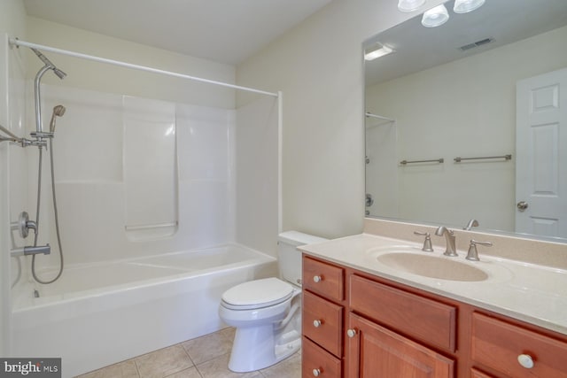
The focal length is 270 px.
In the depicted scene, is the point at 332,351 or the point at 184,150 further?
the point at 184,150

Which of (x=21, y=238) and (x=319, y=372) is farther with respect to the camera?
(x=21, y=238)

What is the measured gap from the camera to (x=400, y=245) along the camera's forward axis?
1.37 metres

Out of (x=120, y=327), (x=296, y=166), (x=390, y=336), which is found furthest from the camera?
(x=296, y=166)

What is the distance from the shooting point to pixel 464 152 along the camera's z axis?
1.28m

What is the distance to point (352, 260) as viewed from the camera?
1108 millimetres

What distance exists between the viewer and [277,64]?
239cm

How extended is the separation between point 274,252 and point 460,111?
5.82 ft

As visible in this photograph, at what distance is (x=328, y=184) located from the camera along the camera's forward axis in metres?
1.92

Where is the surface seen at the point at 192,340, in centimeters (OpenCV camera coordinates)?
(-66, 110, 196)

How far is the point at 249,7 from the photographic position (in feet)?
6.41

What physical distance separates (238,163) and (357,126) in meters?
1.60

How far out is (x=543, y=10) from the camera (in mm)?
1057

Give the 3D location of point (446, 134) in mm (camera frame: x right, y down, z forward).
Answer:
(817, -276, 1353)

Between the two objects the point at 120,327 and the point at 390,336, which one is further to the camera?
the point at 120,327

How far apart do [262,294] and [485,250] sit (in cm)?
119

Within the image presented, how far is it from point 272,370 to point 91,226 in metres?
1.90

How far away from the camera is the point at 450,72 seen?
1315mm

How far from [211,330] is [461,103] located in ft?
7.17

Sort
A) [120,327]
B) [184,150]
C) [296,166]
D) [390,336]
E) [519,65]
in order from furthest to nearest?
[184,150] → [296,166] → [120,327] → [519,65] → [390,336]

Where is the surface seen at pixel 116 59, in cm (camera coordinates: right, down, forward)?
(-151, -117, 244)

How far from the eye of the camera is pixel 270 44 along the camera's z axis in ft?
8.11

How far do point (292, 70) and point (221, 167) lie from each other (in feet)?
4.31
